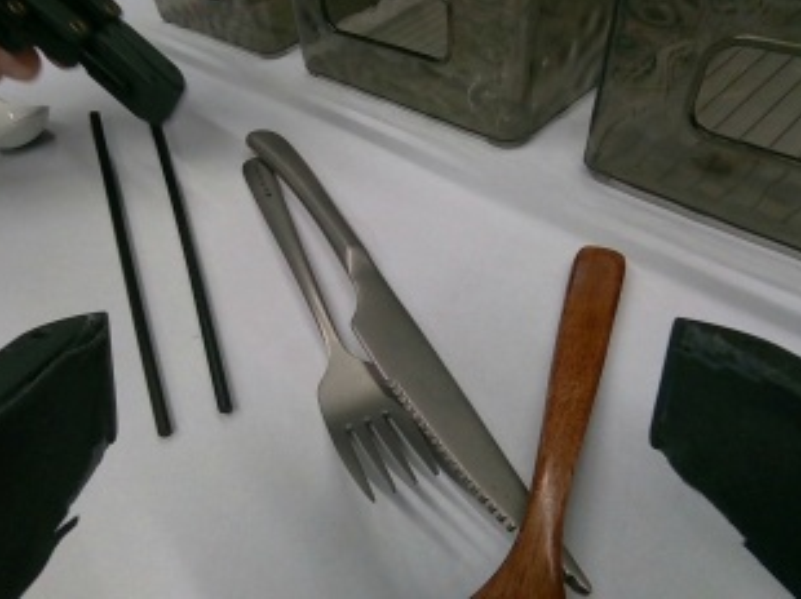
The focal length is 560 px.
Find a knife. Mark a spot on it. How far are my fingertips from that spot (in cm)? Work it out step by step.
Where the fingertips would meet: pixel (368, 332), depth ≈ 11.2 cm
Knife: pixel (399, 349), depth ≈ 18.0 cm
Forward = object depth − fingertip depth = 18.0 − 11.2 = 6.8 cm
Right of the fingertips ≈ 1.5 cm
Down from the fingertips ≈ 1.0 cm
Total distance = √(forward² + right² + down²) = √(6.8² + 1.5² + 1.0²) = 7.0 cm
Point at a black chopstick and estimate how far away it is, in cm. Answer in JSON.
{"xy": [125, 251], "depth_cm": 24.5}
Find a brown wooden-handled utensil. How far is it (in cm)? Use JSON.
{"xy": [528, 574], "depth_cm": 12.5}
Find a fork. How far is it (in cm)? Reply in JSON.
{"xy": [365, 416], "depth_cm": 16.7}
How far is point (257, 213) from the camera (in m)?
0.25
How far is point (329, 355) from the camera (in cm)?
18.9
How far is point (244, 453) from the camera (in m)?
0.17
